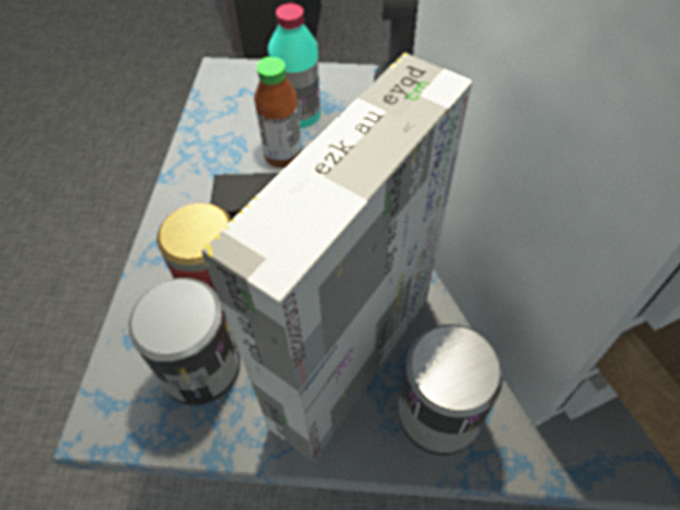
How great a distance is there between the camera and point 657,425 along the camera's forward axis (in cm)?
39.8

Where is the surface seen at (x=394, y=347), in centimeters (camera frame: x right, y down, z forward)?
(5.4, 9.0, 56.8)

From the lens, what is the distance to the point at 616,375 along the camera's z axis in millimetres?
421

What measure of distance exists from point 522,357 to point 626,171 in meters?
0.238

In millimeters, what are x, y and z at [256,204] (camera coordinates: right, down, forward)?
(-44, -27, 302)

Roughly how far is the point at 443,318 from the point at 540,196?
23.4 cm

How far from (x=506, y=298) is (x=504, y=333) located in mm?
43

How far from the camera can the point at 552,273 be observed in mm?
398

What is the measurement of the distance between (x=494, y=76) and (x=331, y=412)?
0.289 meters

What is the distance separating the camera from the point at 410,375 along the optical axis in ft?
1.438

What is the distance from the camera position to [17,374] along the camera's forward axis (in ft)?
4.569

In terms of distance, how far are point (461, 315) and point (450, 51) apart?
27.7 centimetres

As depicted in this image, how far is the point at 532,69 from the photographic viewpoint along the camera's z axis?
333 mm

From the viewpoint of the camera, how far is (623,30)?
10.20 inches

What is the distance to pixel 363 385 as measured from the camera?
1.741ft

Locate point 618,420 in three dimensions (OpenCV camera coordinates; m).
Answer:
(0.253, 0.149, 0.524)

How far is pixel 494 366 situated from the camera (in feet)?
1.439
